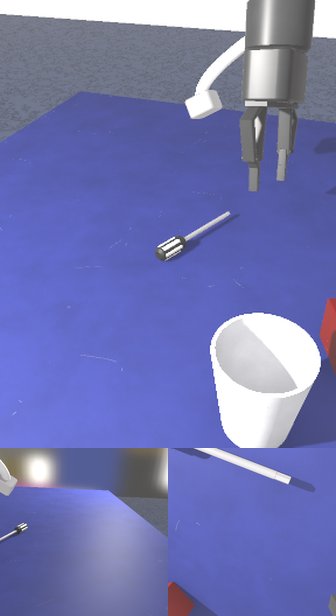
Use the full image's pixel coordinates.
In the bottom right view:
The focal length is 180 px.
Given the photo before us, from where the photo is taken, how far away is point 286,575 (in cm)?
17.9

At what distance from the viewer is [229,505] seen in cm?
15.5

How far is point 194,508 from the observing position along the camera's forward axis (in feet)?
0.555

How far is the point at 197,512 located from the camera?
0.560ft

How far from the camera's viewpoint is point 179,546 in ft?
0.675

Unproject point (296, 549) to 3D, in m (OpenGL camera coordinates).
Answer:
(0.038, -0.015, -0.159)

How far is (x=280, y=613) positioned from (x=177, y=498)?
17.0cm

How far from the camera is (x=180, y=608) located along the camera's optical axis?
0.247 m

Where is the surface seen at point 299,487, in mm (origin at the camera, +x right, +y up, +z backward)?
(33, 32, -129)

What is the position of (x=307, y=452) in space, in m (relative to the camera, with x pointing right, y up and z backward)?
(0.035, 0.050, -0.116)

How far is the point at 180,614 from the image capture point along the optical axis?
245mm

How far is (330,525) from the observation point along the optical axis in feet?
0.452

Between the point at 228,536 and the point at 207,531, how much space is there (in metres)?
0.023

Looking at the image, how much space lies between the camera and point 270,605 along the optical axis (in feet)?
0.697
